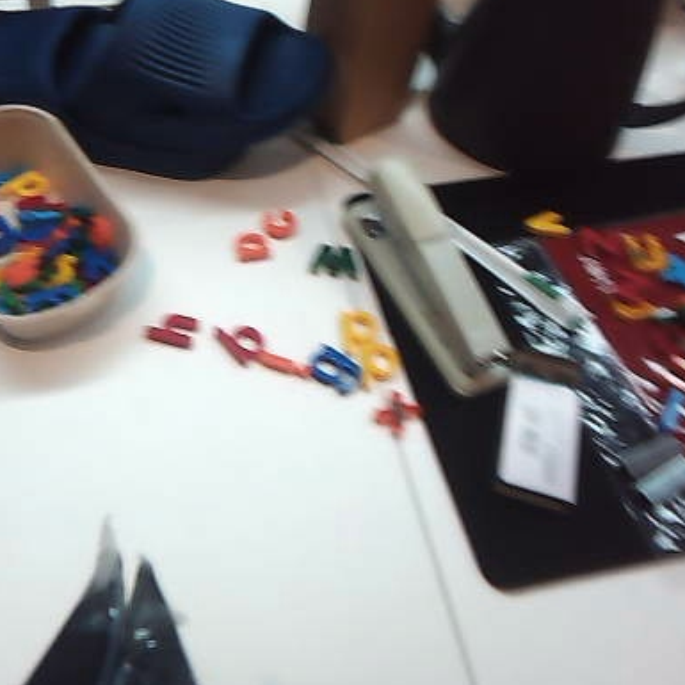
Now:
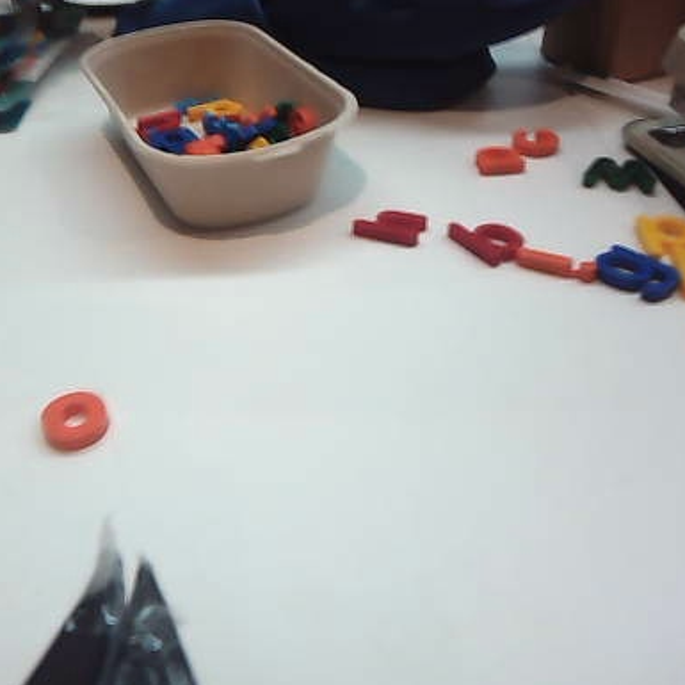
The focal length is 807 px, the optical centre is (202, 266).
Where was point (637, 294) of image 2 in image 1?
[336, 389]
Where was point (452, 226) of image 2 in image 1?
[217, 329]
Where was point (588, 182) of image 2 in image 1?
[313, 269]
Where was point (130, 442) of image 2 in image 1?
[0, 569]
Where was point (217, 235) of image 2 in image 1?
[40, 346]
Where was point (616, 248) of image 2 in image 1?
[325, 348]
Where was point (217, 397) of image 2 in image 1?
[56, 520]
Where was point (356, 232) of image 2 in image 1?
[147, 336]
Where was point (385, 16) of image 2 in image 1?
[161, 117]
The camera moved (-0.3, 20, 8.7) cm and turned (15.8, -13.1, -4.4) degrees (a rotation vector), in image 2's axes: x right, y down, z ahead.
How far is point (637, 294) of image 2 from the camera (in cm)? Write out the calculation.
In image 1: (336, 389)
Lens distortion: small
Without the rotation = (336, 389) rotated by (-15.8, 13.1, 4.4) degrees = (539, 672)
Disparity in y = 672 − 294 = 378 px
Pixels from centre = 672 − 266 = 406 px
Depth = (focal length × move down − pixels from centre × move ahead) / disparity = (807 × 20 − 406 × 8.7) / 378 = (16140 − 3532.2) / 378 = 12607.8 / 378 = 33.4 cm
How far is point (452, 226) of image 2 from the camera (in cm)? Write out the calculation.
In image 1: (217, 329)
Lens distortion: small
Without the rotation = (217, 329) rotated by (-15.8, 13.1, 4.4) degrees = (399, 579)
Disparity in y = 579 − 226 = 353 px
Pixels from centre = 579 − 266 = 313 px
Depth = (focal length × move down − pixels from centre × move ahead) / disparity = (807 × 20 − 313 × 8.7) / 353 = (16140 − 2723.1) / 353 = 13416.9 / 353 = 38.0 cm
